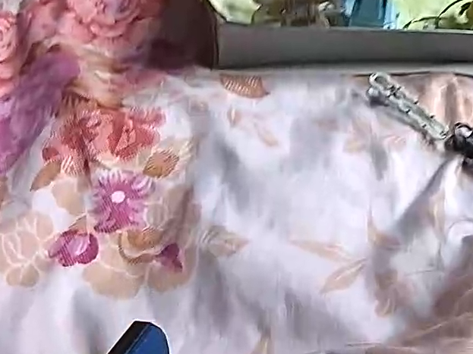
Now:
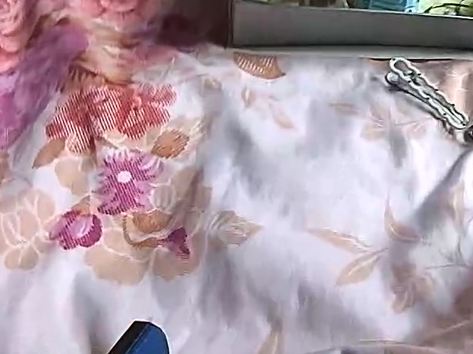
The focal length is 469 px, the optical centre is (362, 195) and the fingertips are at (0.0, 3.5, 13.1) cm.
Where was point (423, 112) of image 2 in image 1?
[403, 124]
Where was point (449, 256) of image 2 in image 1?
[430, 262]
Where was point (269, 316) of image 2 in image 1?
[258, 324]
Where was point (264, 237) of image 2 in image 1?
[252, 250]
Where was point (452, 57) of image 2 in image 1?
[431, 69]
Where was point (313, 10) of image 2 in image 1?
[294, 30]
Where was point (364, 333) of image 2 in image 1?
[348, 337]
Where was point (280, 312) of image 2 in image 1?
[269, 320]
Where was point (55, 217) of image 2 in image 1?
[54, 236]
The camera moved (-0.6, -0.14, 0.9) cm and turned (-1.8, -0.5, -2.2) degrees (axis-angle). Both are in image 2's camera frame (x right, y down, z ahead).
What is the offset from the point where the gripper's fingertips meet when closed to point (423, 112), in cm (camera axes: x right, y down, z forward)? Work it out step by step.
Match in image 1: (403, 124)
Lens distortion: small
Corrected for the turn = (403, 124) rotated by (1.8, 0.5, 2.2) degrees = (410, 111)
Parallax in x = 410 - 423 = -13 px
Pixels from centre = 410 - 362 = 48 px
Depth = (focal length × move right - pixels from centre × move ahead) / parallax = (469 × (-0.6) - 48 × 0.9) / (-13) = (-281.4 - 43.2) / (-13) = -324.6 / (-13) = 25.0 cm
Right of the camera = (x - centre x) × depth / focal length = (423 - 362) × 25.0 / 469 = 3.3 cm
Down from the camera = (y - centre y) × depth / focal length = (112 - 195) × 25.0 / 469 = -4.4 cm
From the fingertips = (right, down, depth) - fingertips = (3.3, -4.4, 25.0) - (0.0, 3.5, 13.1) = (3.3, -7.9, 11.9) cm
Would closing now pinch that exact spot? no
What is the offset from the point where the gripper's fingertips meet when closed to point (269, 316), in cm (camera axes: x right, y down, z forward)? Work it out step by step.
Match in image 1: (258, 324)
Lens distortion: too large to triangulate
Depth ≈ 16.0 cm
Right of the camera ≈ -3.3 cm
Down from the camera ≈ 4.3 cm
From the fingertips = (right, down, depth) - fingertips = (-3.3, 4.3, 16.0) - (0.0, 3.5, 13.1) = (-3.3, 0.8, 2.9) cm
Would closing now pinch that exact spot? no
